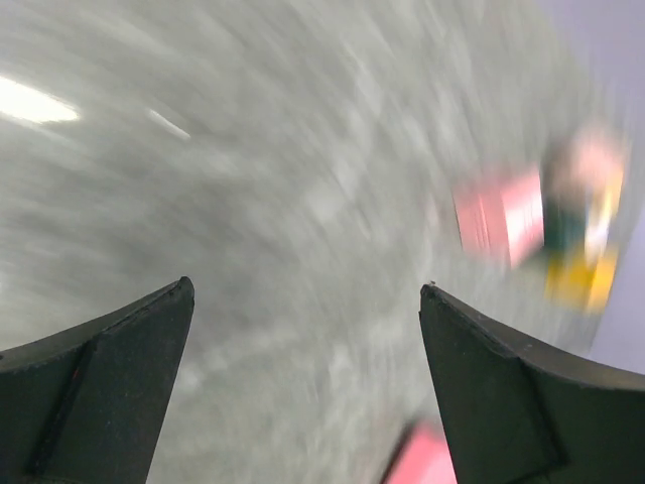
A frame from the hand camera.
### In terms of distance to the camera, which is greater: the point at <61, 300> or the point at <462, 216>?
the point at <462, 216>

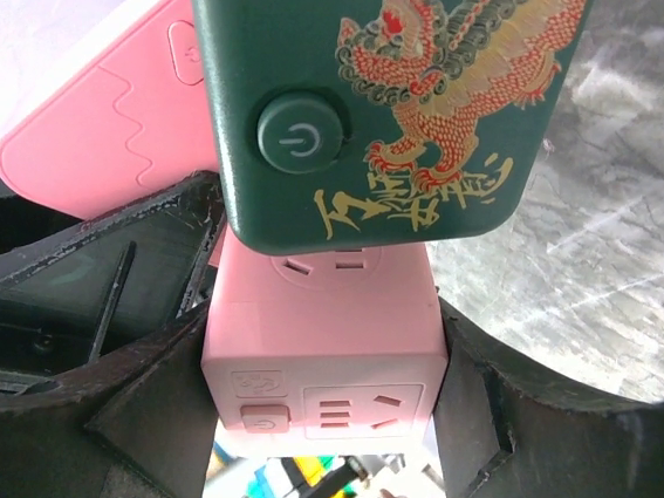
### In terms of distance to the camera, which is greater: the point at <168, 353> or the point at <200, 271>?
the point at <200, 271>

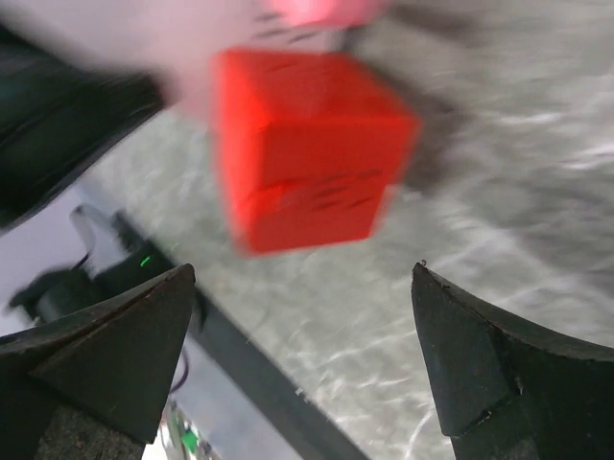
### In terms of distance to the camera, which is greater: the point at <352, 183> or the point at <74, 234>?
the point at <74, 234>

